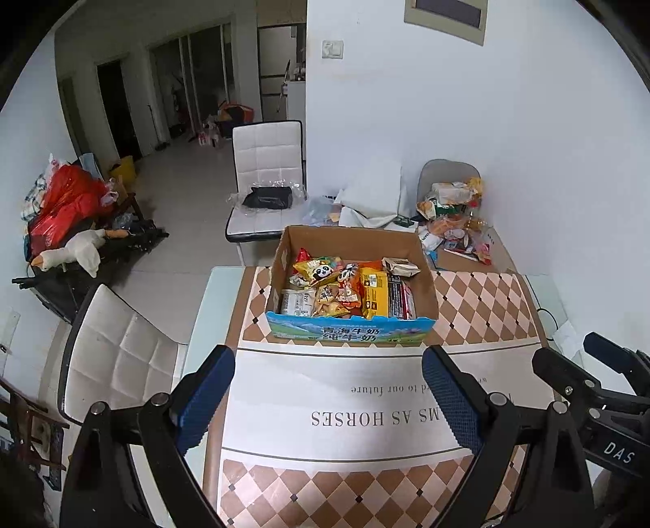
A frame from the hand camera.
Q1. Can you see whether point <461, 390> or point <235, 88> is farther from the camera?
A1. point <235, 88>

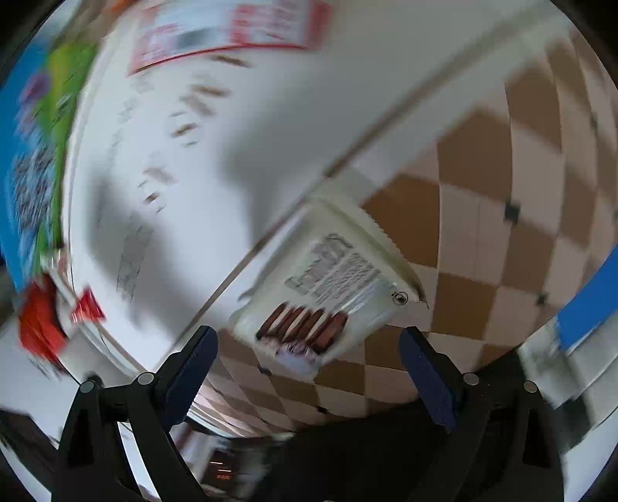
Q2. Can you see whether point <323, 170> or point <240, 221> is farther from the camera?
A2. point <240, 221>

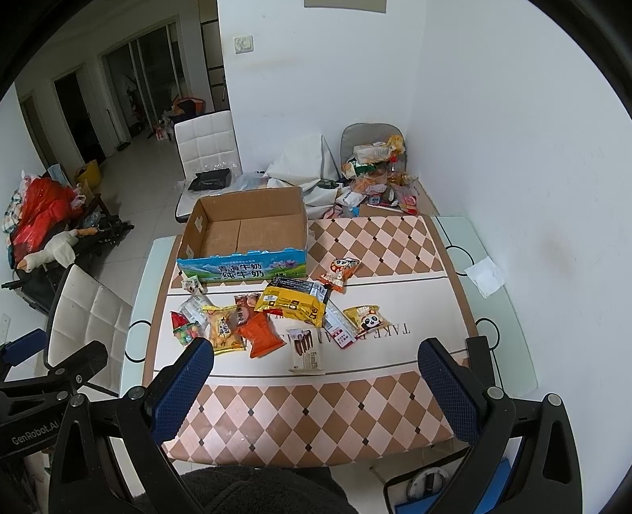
Q3. Can you see whether point <184, 308> or point <411, 129> is farther from the camera?
A3. point <411, 129>

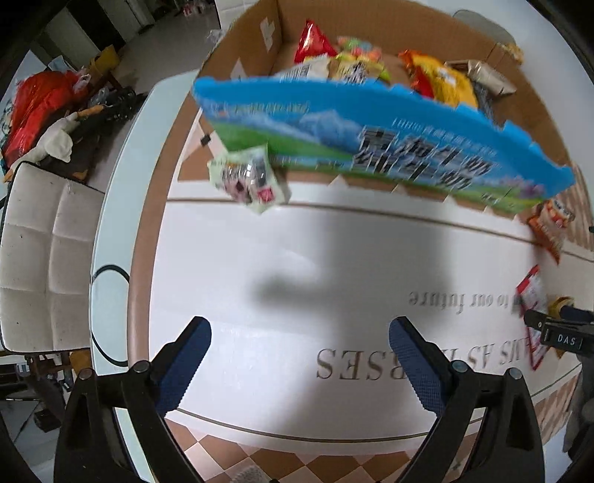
Q4. Can you see whether point <172, 92> or point <181, 310> is farther from the camera?
A4. point <172, 92>

